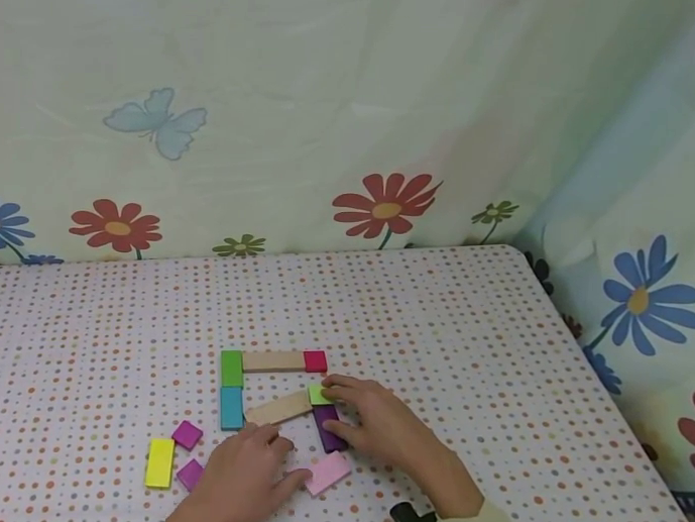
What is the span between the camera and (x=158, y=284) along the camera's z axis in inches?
30.72

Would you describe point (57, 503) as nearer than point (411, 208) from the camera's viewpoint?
Yes

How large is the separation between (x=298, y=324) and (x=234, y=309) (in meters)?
0.10

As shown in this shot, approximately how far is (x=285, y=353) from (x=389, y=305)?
0.626 ft

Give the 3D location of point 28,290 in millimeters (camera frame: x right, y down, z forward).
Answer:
(-542, 63, 726)

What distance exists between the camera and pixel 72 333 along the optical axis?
69.2cm

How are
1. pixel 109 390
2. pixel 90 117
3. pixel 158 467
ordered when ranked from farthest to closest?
pixel 109 390, pixel 158 467, pixel 90 117

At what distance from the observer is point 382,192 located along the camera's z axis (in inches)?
29.67

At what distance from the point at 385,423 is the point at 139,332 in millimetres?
393

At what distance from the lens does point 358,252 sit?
882mm

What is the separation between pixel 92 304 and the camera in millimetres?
735

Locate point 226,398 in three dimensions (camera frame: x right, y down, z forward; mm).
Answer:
(-164, 212, 658)

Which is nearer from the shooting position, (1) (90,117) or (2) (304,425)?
(1) (90,117)

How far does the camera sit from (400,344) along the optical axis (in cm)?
77.4

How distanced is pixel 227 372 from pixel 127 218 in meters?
0.30

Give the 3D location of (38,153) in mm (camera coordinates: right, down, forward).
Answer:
(-399, -157, 545)

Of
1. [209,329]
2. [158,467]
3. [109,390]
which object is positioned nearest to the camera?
[158,467]

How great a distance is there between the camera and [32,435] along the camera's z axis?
58.5cm

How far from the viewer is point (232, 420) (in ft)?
2.10

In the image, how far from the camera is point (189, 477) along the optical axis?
1.941 feet

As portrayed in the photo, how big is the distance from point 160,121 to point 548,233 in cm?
68.6

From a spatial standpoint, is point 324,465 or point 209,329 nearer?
point 324,465

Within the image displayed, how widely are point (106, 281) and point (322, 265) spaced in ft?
1.24
